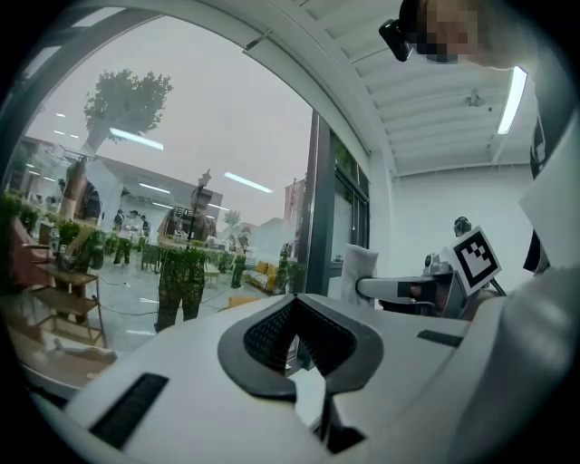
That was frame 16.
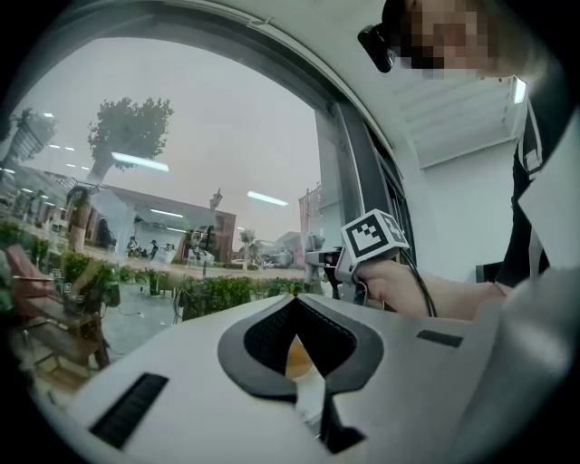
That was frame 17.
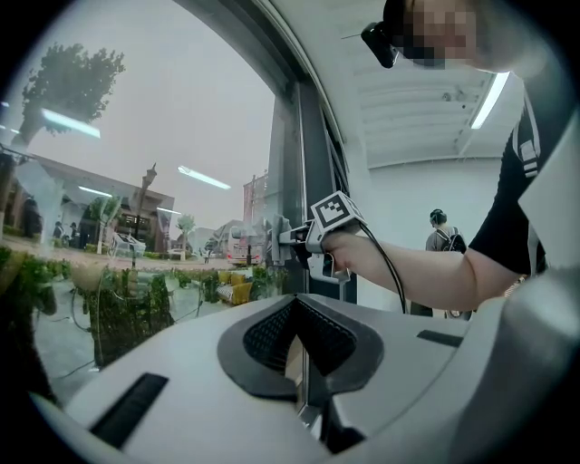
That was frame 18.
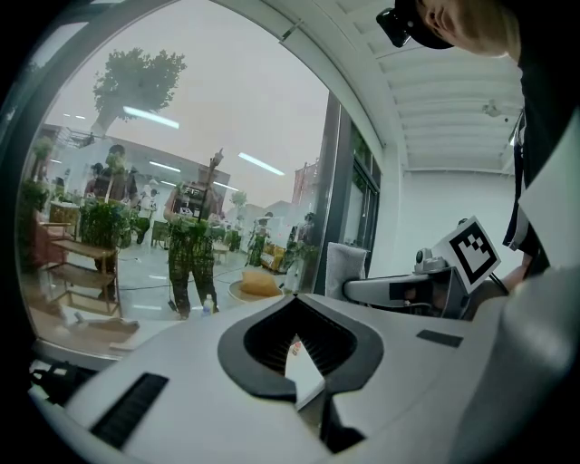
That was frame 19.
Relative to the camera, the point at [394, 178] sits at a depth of 141.5 cm.
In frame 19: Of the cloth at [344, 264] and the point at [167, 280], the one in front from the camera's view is the cloth at [344, 264].
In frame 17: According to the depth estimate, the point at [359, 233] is 20.2 cm from the camera.
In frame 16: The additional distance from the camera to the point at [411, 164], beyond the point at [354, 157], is 55.6 cm.
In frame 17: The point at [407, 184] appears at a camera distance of 115.9 cm.
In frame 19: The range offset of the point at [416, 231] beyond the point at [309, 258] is 89.9 cm.
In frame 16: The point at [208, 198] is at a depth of 54.6 cm.
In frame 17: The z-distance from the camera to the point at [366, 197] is 62.8 cm.
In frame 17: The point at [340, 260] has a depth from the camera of 21.9 cm.
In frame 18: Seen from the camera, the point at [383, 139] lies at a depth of 158.5 cm.
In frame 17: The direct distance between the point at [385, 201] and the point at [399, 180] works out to 96.2 cm.
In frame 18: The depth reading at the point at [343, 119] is 116.5 cm.
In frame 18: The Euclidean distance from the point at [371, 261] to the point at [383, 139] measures 231.7 cm.
